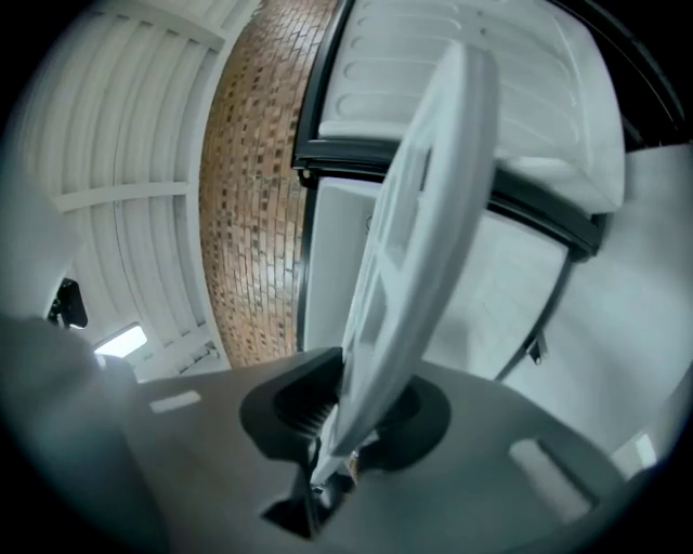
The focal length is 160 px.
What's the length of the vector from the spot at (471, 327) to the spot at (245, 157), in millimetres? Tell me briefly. 1180 millimeters
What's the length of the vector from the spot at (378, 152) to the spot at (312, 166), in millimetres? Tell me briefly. 85 millimeters
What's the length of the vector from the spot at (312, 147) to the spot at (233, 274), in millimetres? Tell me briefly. 1052 millimeters
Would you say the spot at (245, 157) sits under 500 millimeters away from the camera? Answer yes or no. No.
